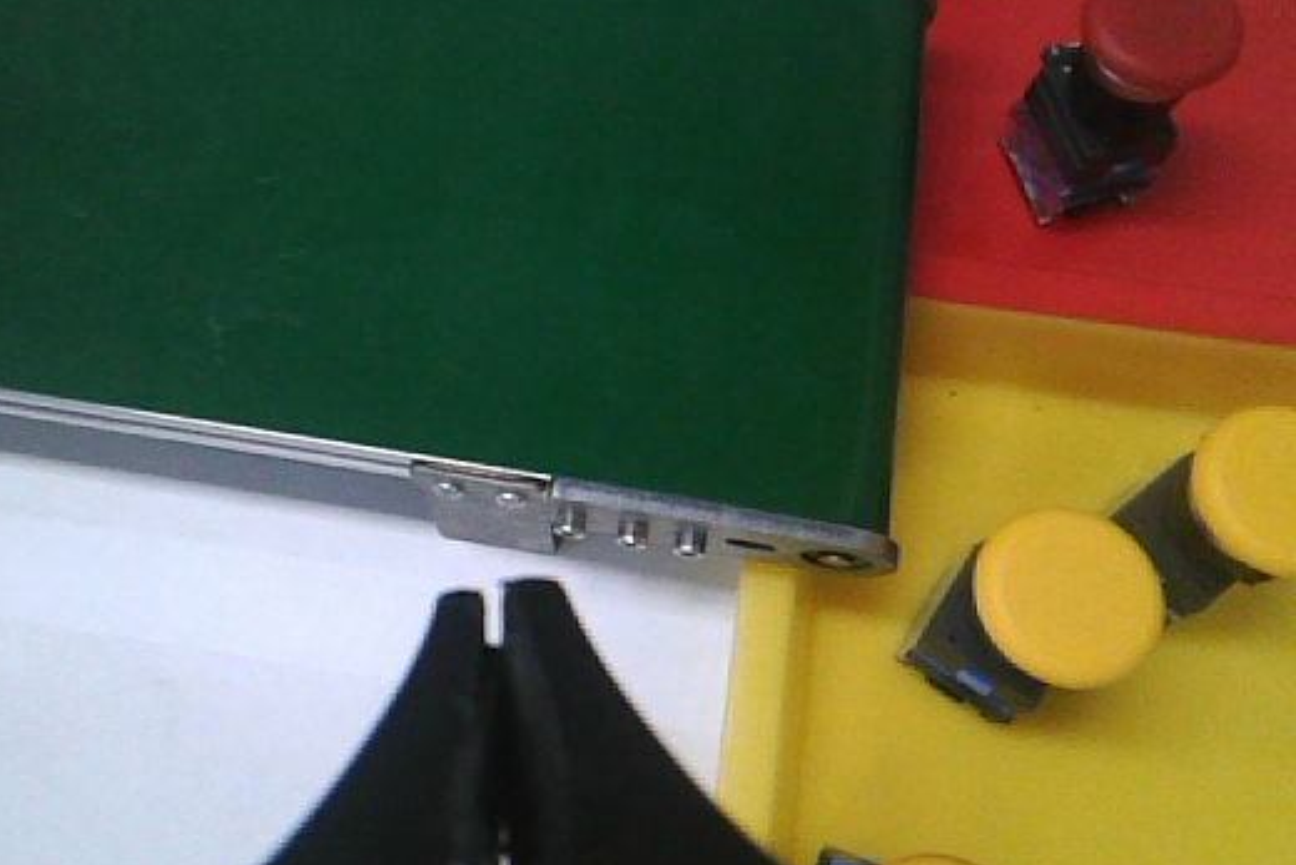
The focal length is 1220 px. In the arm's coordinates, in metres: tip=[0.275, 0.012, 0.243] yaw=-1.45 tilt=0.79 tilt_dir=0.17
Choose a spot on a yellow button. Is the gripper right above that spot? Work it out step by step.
Yellow button: pixel (1065, 587)
Going straight down, the gripper lands at: (569, 835)
Gap right in the picture ~ 0.109 m
Gap up in the picture ~ 0.042 m
Picture right, in the arm's axes = (cos(yaw), sin(yaw)) = (cos(-1.45), sin(-1.45)) = (0.121, -0.993)
Picture up, in the arm's axes = (-sin(yaw), cos(yaw)) = (0.993, 0.121)
Move = gap right * picture right + gap up * picture up = 0.109 * (0.121, -0.993) + 0.042 * (0.993, 0.121) = (0.055, -0.103) m
New position = tip + move = (0.275, 0.012) + (0.055, -0.103) = (0.330, -0.091) m
Distance to move = sqrt(0.055**2 + (-0.103)**2) = 0.117 m
Lined up (within 0.02 m)? 0.117 >= 0.02, so no
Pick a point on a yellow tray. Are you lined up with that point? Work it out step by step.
Yellow tray: pixel (1132, 806)
Going straight down, the gripper lands at: (569, 835)
Gap right in the picture ~ 0.143 m
Gap up in the picture ~ 0.005 m
Picture right, in the arm's axes = (cos(yaw), sin(yaw)) = (cos(-1.45), sin(-1.45)) = (0.121, -0.993)
Picture up, in the arm's axes = (-sin(yaw), cos(yaw)) = (0.993, 0.121)
Move = gap right * picture right + gap up * picture up = 0.143 * (0.121, -0.993) + 0.005 * (0.993, 0.121) = (0.022, -0.141) m
New position = tip + move = (0.275, 0.012) + (0.022, -0.141) = (0.297, -0.129) m
Distance to move = sqrt(0.022**2 + (-0.141)**2) = 0.143 m
Lined up (within 0.02 m)? 0.143 >= 0.02, so no
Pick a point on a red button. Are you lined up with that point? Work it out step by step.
Red button: pixel (1160, 26)
Going straight down, the gripper lands at: (569, 835)
Gap right in the picture ~ 0.156 m
Gap up in the picture ~ 0.181 m
Picture right, in the arm's axes = (cos(yaw), sin(yaw)) = (cos(-1.45), sin(-1.45)) = (0.121, -0.993)
Picture up, in the arm's axes = (-sin(yaw), cos(yaw)) = (0.993, 0.121)
Move = gap right * picture right + gap up * picture up = 0.156 * (0.121, -0.993) + 0.181 * (0.993, 0.121) = (0.199, -0.133) m
New position = tip + move = (0.275, 0.012) + (0.199, -0.133) = (0.474, -0.121) m
Distance to move = sqrt(0.199**2 + (-0.133)**2) = 0.239 m
Lined up (within 0.02 m)? 0.239 >= 0.02, so no
